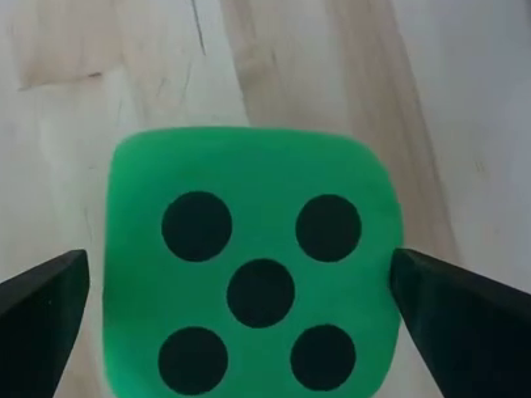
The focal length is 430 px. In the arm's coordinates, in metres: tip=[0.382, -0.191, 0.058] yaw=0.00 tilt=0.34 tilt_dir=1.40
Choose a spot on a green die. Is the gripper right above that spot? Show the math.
Green die: at (256, 233)
Going straight down, the gripper lands at: (242, 265)
Error right in the image ~ 0.002 m
Error up in the image ~ 0.009 m
Image right, in the arm's axes = (cos(yaw), sin(yaw)) = (cos(0.00), sin(0.00)) = (1.000, 0.000)
Image up, in the arm's axes = (-sin(yaw), cos(yaw)) = (0.000, 1.000)
Move = error right * image right + error up * image up = 0.002 * (1.000, 0.000) + 0.009 * (0.000, 1.000) = (0.002, 0.009) m
Target = tip + move = (0.382, -0.191) + (0.002, 0.009) = (0.384, -0.182) m
Distance to move = sqrt(0.002**2 + 0.009**2) = 0.009 m
Lined up (within 0.02 m)? 0.009 < 0.02, so yes
